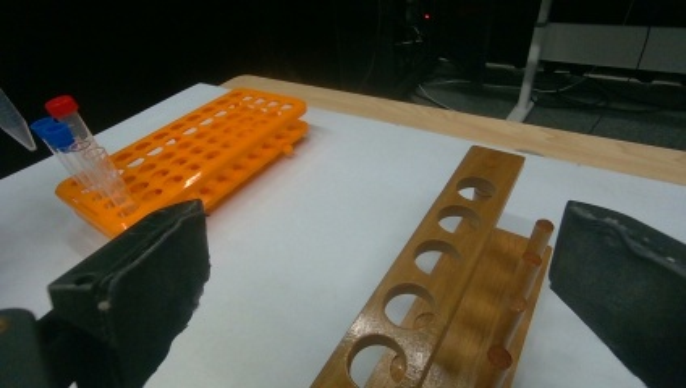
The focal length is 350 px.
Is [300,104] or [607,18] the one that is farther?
[607,18]

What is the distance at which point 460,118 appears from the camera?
47.5 centimetres

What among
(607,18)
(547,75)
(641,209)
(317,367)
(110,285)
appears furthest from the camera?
(547,75)

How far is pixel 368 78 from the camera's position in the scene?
1.585m

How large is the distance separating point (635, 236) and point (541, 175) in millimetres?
305

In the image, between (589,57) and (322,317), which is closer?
(322,317)

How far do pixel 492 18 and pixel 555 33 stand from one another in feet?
0.815

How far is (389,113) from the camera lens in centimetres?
50.7

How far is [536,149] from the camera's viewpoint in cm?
40.3

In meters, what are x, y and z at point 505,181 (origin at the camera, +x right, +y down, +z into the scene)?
(0.097, -0.007, 0.209)

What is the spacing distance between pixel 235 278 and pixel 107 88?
39.67 inches

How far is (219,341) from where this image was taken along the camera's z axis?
242mm

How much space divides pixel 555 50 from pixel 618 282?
1.690 meters

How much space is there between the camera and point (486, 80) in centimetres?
192.3

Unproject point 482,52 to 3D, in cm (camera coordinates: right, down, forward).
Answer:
(61.0, -61.2, 151.8)

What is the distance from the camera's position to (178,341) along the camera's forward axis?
24.6 cm

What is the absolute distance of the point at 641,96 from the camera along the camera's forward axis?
159.8 centimetres

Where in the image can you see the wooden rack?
[452,267]
